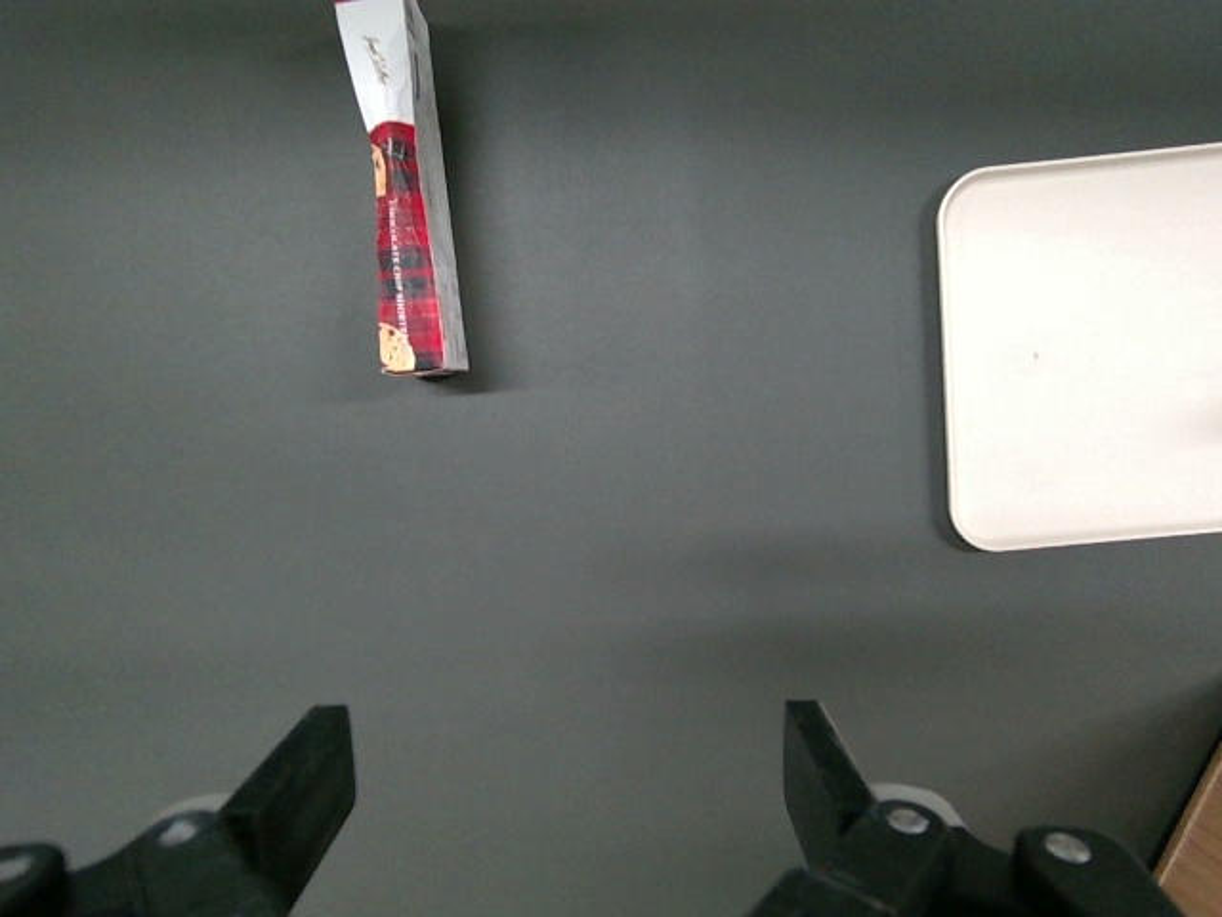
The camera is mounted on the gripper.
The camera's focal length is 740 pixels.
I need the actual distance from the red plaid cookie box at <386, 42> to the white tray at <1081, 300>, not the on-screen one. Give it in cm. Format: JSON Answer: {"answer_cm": 48.2}
